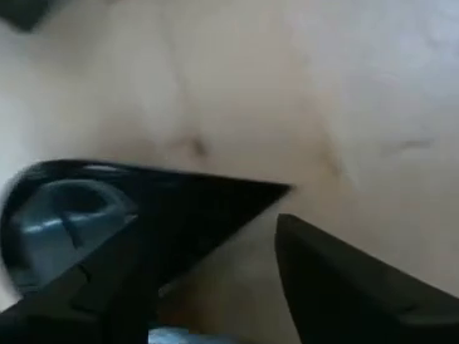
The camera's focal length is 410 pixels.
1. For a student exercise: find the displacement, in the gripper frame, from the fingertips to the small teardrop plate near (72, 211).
Move the gripper 0.039 m to the left, 0.004 m up and 0.001 m forward.
